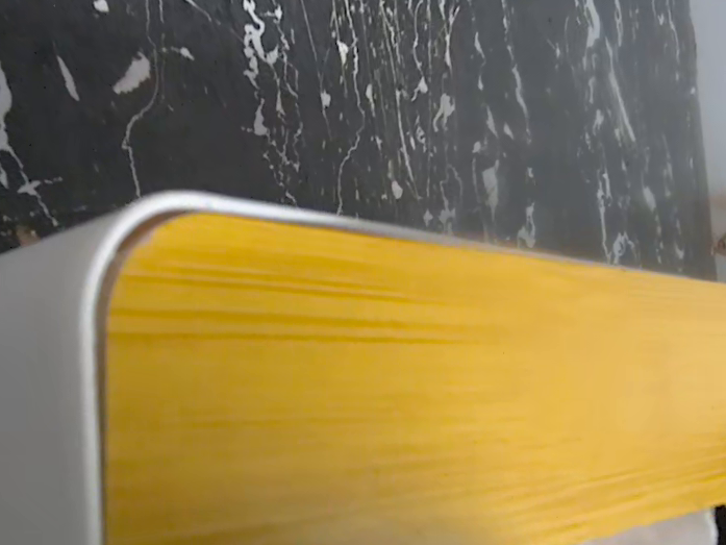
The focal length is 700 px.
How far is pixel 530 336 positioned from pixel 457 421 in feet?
0.08

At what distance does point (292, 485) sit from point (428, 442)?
26 millimetres

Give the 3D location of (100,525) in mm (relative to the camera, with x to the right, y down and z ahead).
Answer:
(-27, 24, 67)

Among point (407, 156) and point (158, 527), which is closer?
point (158, 527)

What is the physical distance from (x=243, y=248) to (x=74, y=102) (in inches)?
4.16

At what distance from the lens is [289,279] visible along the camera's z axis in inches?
3.40

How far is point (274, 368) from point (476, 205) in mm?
251

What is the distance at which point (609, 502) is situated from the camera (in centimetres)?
13.7

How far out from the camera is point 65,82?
6.37 inches

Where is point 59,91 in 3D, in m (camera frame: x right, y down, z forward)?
(-0.073, -0.040, 0.161)

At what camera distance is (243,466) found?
0.08 metres

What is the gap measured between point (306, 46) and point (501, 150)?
0.14m

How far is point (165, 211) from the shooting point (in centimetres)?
7.7

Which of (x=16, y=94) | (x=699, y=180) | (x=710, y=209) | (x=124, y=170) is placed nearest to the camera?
(x=16, y=94)

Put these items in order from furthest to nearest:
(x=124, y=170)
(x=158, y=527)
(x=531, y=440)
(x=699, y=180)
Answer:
(x=699, y=180)
(x=124, y=170)
(x=531, y=440)
(x=158, y=527)

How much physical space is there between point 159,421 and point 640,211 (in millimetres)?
490

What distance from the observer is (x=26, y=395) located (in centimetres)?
7.5

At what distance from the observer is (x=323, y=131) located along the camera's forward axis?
24.0 cm

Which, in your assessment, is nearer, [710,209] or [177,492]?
[177,492]

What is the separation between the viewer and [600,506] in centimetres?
13.4

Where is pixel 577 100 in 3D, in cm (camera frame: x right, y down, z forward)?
(12.1, -9.3, 43.2)

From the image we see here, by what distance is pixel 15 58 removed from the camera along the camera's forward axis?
0.499ft

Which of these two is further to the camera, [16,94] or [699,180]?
[699,180]
